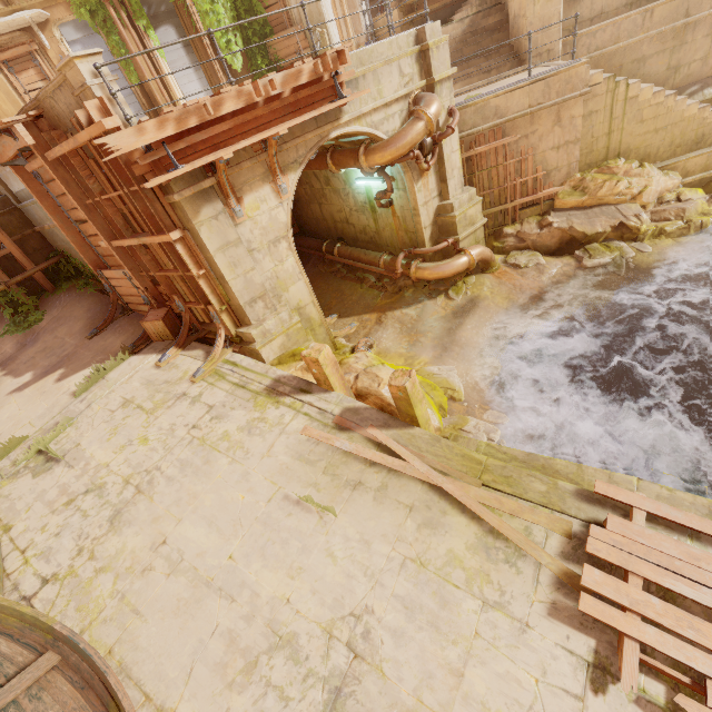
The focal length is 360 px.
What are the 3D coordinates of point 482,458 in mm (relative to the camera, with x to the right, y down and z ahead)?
(2006, 1635, 5656)

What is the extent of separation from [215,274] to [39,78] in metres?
13.3

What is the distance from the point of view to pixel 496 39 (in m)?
11.8

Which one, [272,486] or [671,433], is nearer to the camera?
[272,486]

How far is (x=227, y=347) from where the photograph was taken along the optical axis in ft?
27.6

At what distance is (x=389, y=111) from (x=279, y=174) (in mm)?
3406

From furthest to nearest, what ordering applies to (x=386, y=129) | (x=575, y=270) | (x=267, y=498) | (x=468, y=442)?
(x=575, y=270), (x=386, y=129), (x=468, y=442), (x=267, y=498)

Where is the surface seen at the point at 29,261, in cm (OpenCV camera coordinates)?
(-1002, -289, 1093)

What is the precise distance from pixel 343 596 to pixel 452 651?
4.55 ft

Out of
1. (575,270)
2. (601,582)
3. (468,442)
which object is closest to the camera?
(601,582)

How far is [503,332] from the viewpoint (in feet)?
32.8

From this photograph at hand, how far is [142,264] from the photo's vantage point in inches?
332

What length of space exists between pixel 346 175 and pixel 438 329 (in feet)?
20.0

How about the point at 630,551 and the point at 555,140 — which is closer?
the point at 630,551

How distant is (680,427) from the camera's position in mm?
7059

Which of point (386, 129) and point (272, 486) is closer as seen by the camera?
point (272, 486)

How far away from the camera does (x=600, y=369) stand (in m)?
8.52

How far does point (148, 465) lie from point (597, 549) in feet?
23.3

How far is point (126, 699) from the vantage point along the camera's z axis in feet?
12.3

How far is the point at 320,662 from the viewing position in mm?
4141

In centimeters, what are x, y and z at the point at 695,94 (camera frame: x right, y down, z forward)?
(1154, -889, 1209)

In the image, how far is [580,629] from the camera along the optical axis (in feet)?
13.3

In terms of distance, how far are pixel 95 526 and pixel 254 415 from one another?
119 inches
